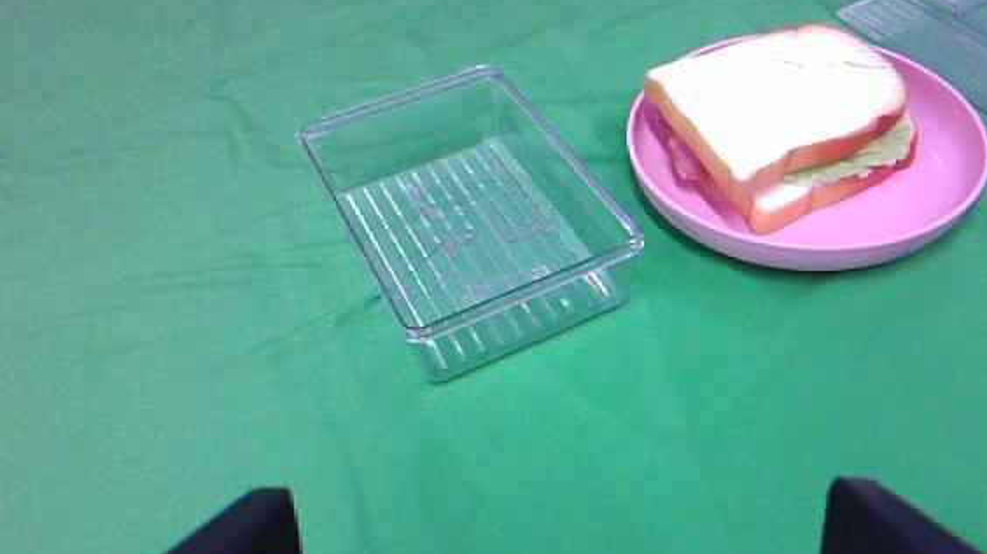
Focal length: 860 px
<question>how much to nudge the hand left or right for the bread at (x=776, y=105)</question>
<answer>134 millimeters to the right</answer>
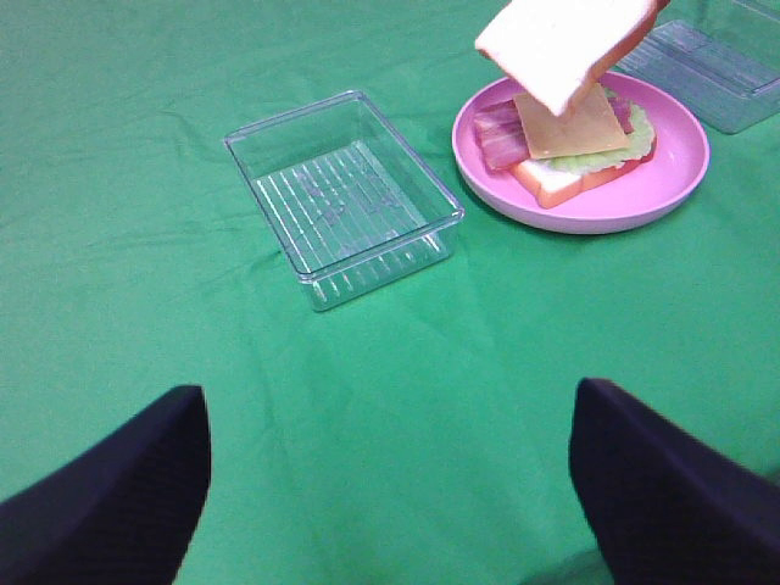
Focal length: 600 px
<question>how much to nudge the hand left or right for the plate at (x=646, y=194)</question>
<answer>220 millimeters to the right</answer>
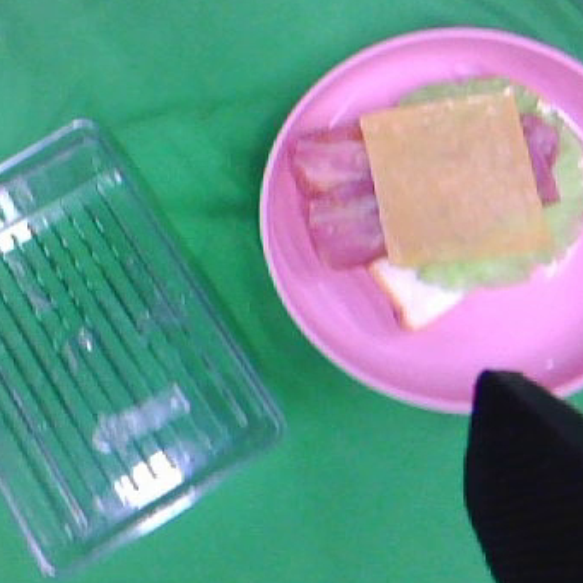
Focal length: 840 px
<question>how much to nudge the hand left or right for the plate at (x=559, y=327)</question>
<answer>191 millimeters to the right</answer>
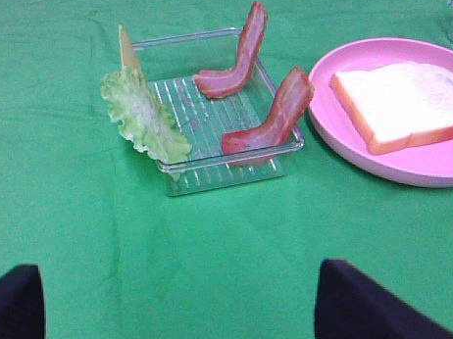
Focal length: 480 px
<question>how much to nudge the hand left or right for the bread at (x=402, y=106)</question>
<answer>232 millimeters to the right</answer>
